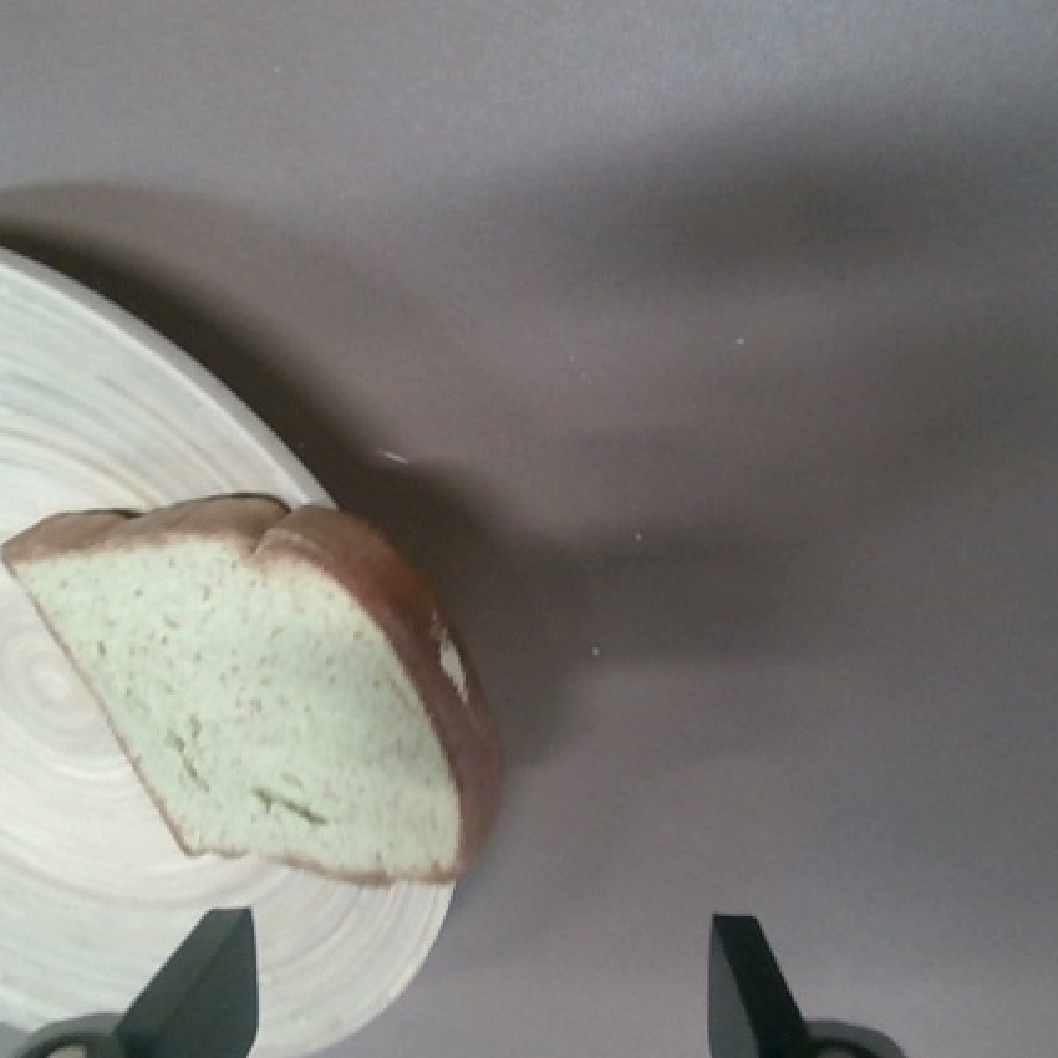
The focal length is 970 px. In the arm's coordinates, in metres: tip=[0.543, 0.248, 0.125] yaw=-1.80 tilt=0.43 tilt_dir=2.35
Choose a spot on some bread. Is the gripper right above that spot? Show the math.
Bread: pixel (262, 710)
Where the gripper would land: (616, 612)
Error right in the picture: about -0.082 m
Error up in the picture: about -0.010 m
Picture right, in the arm's axes = (cos(yaw), sin(yaw)) = (cos(-1.80), sin(-1.80)) = (-0.227, -0.974)
Picture up, in the arm's axes = (-sin(yaw), cos(yaw)) = (0.974, -0.227)
Move = error right * picture right + error up * picture up = -0.082 * (-0.227, -0.974) + (-0.010) * (0.974, -0.227) = (0.009, 0.082) m
Target = tip + move = (0.543, 0.248) + (0.009, 0.082) = (0.552, 0.330) m
Distance to move = sqrt(0.009^2 + 0.082^2) = 0.082 m
Lined up (within 0.02 m)? 0.082 >= 0.02, so no
